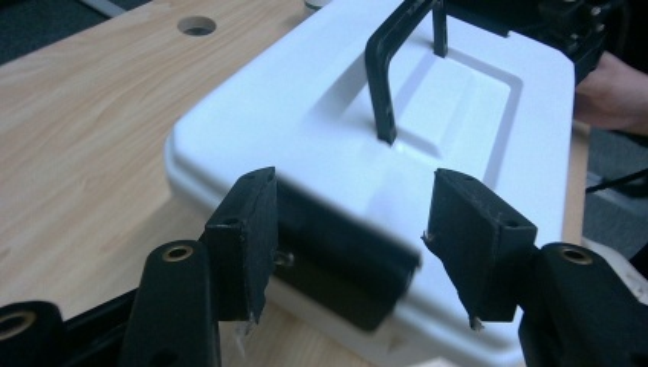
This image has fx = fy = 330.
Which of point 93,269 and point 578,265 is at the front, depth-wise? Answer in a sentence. Point 578,265 is nearer the lens.
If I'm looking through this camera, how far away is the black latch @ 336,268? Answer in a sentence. It's about 5.0in away.
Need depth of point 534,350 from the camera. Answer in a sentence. It's about 2.6in away.
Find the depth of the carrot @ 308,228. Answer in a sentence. I can't see the carrot here.
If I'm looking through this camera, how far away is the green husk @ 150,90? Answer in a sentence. The camera can't see the green husk from here.
